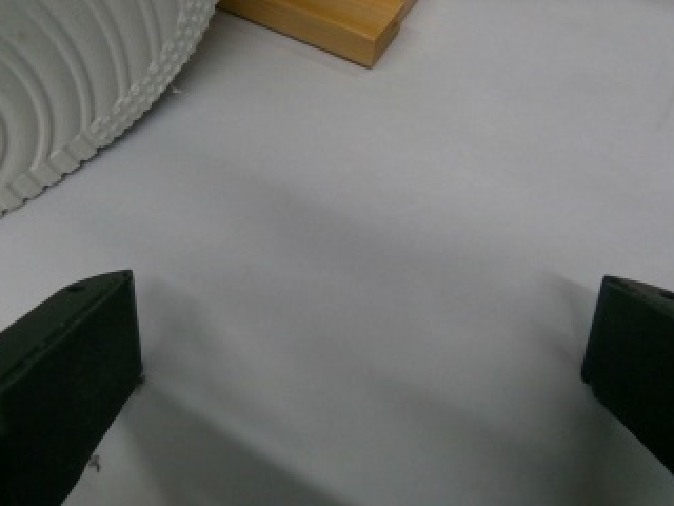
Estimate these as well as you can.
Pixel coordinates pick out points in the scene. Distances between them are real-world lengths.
The estimated distance from pixel (533,186) to pixel (211,464) is 9.9 cm.
Between pixel (116,106) and pixel (150,376), the one lying at greater depth is pixel (116,106).
From the camera's viewpoint, the closer of pixel (533,186) and pixel (325,374) is pixel (325,374).
Between pixel (546,150) and pixel (479,426), the one more in the foreground is pixel (479,426).
